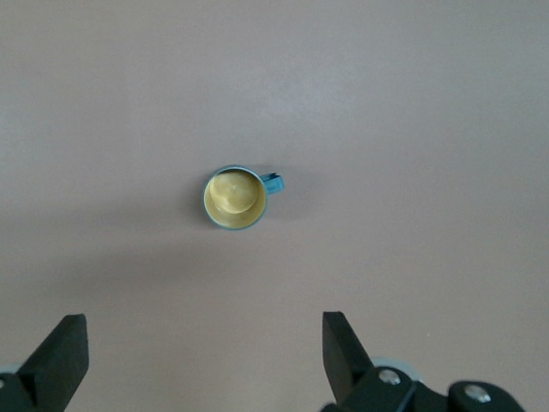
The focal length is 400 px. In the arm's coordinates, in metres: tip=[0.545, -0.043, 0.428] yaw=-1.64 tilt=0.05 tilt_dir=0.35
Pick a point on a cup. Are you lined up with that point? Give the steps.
Cup: at (235, 194)
Where the gripper would land: (228, 194)
Offset right in the picture: about 0.010 m
Offset up in the picture: about 0.001 m
Picture right, in the arm's axes = (cos(yaw), sin(yaw)) = (cos(-1.64), sin(-1.64)) = (-0.069, -0.998)
Picture up, in the arm's axes = (-sin(yaw), cos(yaw)) = (0.998, -0.069)
Move = offset right * picture right + offset up * picture up = 0.010 * (-0.069, -0.998) + 0.001 * (0.998, -0.069) = (0.000, -0.010) m
Goal = tip + move = (0.545, -0.043) + (0.000, -0.010) = (0.545, -0.053) m
Distance to move = sqrt(0.000^2 + (-0.010)^2) = 0.010 m
Lined up (within 0.02 m)? 0.010 < 0.02, so yes
